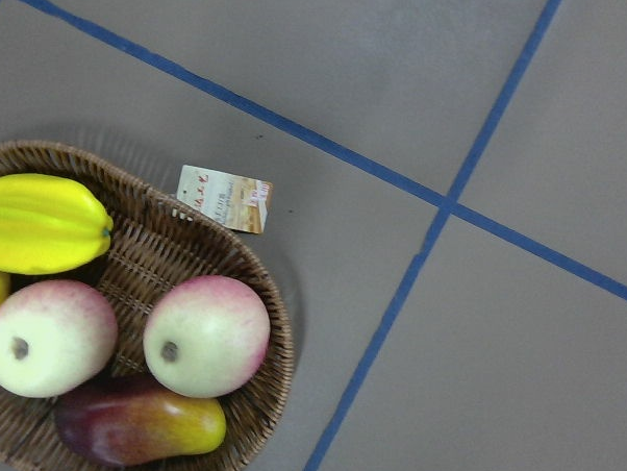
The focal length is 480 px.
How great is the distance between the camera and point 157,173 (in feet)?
1.268

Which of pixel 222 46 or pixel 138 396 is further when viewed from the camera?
pixel 222 46

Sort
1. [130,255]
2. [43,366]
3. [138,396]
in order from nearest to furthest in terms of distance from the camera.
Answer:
[43,366], [138,396], [130,255]

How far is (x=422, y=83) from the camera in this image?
382 millimetres

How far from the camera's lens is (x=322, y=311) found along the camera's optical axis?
1.283 ft

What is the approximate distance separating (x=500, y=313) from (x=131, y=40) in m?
0.368

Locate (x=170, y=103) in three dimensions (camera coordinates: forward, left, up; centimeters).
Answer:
(38.4, 11.5, 10.6)

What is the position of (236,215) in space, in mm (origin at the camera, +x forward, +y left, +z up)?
(382, 61, 16)

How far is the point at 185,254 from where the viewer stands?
38.0 centimetres

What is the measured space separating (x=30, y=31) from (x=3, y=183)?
13.8 cm

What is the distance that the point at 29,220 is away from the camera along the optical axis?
31.9 centimetres

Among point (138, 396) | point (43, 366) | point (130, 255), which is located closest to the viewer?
point (43, 366)

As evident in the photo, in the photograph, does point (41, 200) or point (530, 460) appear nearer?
point (41, 200)

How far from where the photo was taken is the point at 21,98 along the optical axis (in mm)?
385

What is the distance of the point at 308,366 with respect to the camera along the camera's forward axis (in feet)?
1.290

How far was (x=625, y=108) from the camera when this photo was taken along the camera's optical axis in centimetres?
38.2

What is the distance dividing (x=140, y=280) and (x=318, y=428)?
18.7 centimetres

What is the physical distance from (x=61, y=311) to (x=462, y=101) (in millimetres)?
332

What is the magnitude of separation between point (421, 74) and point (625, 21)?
16.6 cm

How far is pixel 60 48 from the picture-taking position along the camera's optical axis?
38.3 cm

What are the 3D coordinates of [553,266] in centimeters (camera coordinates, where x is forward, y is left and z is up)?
(38.9, -19.3, -2.5)

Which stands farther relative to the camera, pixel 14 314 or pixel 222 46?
pixel 222 46

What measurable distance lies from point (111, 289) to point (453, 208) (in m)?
0.280
